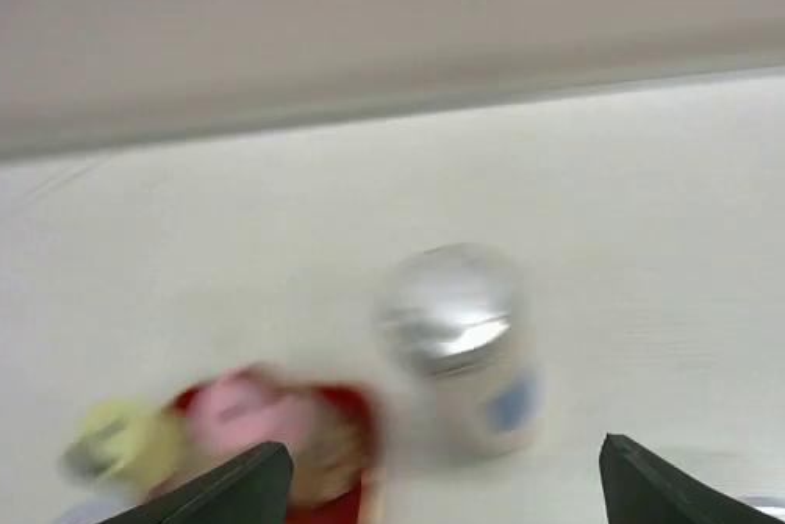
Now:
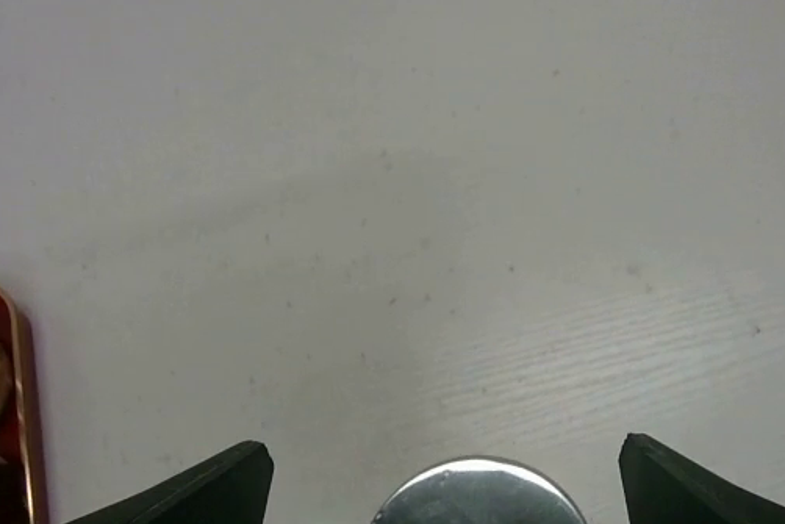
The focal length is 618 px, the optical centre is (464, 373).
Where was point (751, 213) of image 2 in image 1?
out of view
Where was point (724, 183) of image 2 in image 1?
out of view
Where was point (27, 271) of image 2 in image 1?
[400, 377]
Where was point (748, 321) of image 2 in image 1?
out of view
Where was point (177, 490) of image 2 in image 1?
on the gripper
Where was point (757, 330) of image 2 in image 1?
out of view
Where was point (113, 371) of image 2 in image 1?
[448, 479]
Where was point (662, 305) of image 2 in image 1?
out of view
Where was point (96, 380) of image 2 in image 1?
[433, 482]
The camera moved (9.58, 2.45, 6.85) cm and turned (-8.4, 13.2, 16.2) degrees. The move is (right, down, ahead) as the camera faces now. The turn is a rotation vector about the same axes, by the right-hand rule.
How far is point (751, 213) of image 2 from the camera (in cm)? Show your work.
Match in image 1: out of view, so can't triangulate
Depth by eye: about 31.3 cm
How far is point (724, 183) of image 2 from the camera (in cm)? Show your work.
Match in image 1: out of view, so can't triangulate
Depth by eye: about 31.8 cm
